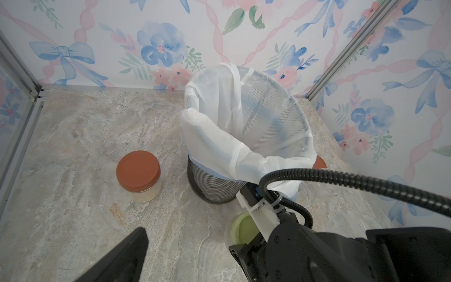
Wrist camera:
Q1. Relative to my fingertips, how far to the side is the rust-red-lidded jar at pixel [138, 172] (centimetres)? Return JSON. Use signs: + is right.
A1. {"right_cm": -17.2}

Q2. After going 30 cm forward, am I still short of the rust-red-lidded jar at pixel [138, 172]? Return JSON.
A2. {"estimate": false}

